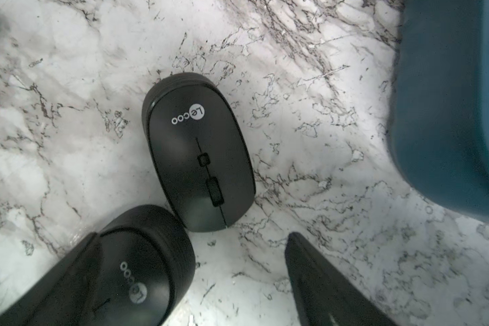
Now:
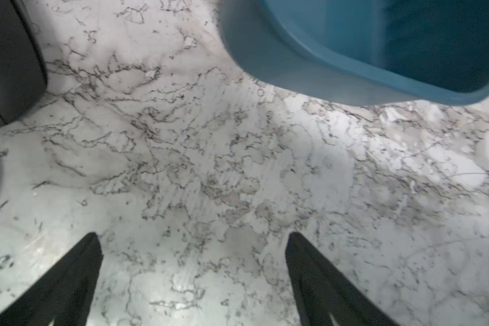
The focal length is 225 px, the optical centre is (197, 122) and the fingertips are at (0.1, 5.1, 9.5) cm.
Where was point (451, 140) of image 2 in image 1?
out of view
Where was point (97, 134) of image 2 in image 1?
[279, 236]
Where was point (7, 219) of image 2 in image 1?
[214, 300]
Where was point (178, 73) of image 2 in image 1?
[347, 185]
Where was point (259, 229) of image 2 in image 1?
out of view
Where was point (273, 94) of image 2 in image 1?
[443, 213]
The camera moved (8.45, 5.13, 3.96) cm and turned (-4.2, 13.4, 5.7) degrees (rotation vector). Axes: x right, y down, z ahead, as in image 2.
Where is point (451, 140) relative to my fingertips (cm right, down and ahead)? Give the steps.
Same point in image 1: out of view, so can't triangulate
Estimated depth ≈ 20.5 cm
Right of the camera ≈ 23.2 cm
Down from the camera ≈ 1.5 cm
Offset = (right, down, depth) - fingertips = (23.2, 1.5, 20.5) - (0.1, 5.1, 9.5) = (23.1, -3.6, 11.0) cm
Between the fingers? no
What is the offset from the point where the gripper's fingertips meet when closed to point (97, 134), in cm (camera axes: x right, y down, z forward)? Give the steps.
Same point in image 1: (279, 236)
Lens distortion: small
With the camera's turn undone = (279, 236) rotated by (4.2, -13.4, -5.7) degrees = (231, 205)
Shift in x = 231 - 97 = 134 px
Pixels from centre = 231 - 197 = 34 px
Depth = (focal length × move right - pixels from centre × move ahead) / shift = (225 × 8.45 - 34 × 3.96) / 134 = (1901.25 - 134.64) / 134 = 1766.61 / 134 = 13.2 cm
Right of the camera = (x - centre x) × depth / focal length = (97 - 197) × 13.2 / 225 = -5.9 cm
Down from the camera = (y - centre y) × depth / focal length = (134 - 122) × 13.2 / 225 = 0.7 cm
Offset = (right, down, depth) - fingertips = (-5.9, 0.7, 13.2) - (0.1, 5.1, 9.5) = (-6.0, -4.4, 3.7) cm
Between the fingers? no
